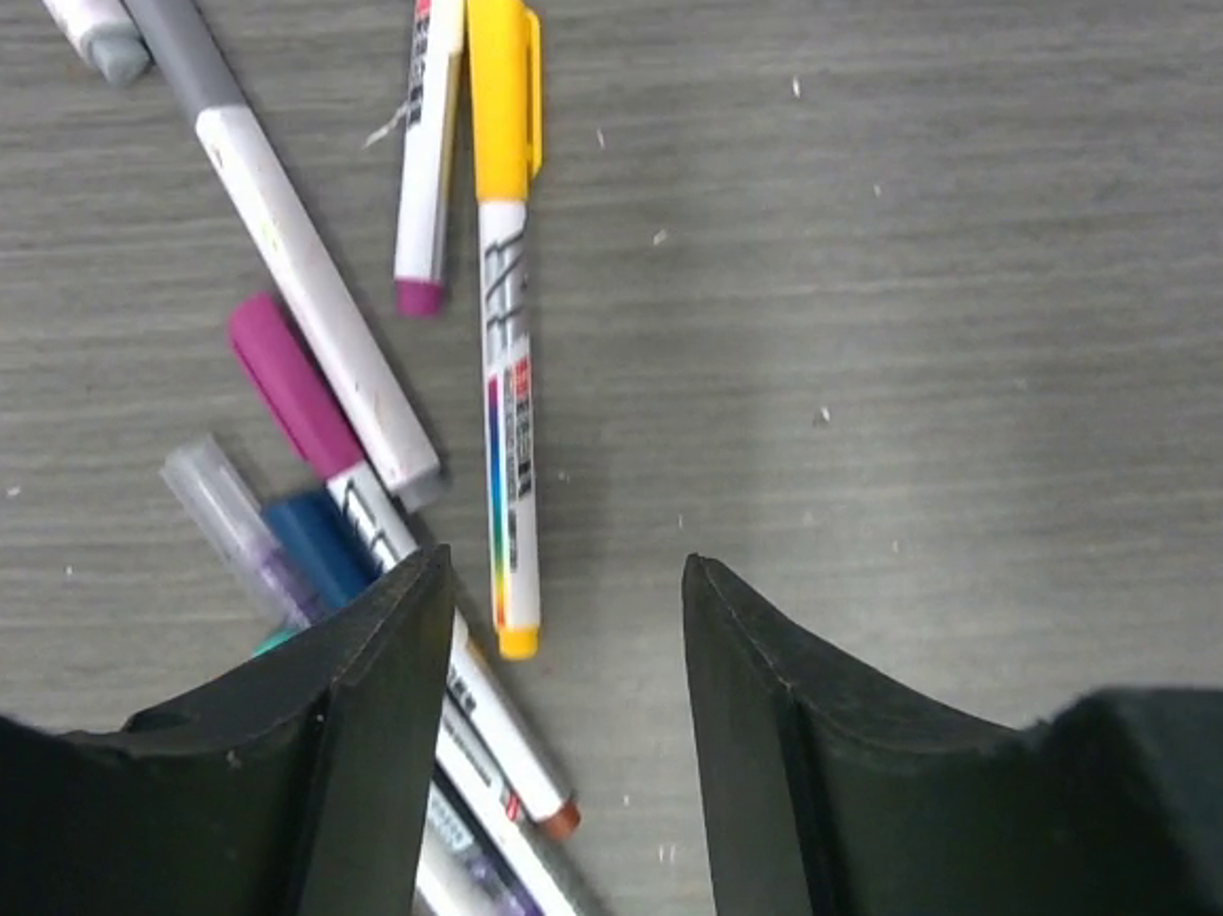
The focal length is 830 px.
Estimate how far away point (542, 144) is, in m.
0.178
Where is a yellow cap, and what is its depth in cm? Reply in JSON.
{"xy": [502, 26], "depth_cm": 16.5}
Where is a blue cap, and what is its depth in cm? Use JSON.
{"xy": [305, 523], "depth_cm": 18.2}
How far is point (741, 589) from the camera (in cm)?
12.3
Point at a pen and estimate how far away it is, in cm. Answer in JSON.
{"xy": [174, 28], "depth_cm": 16.7}
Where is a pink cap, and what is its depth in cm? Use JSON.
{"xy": [267, 345], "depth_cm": 17.6}
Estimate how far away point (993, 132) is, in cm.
17.7
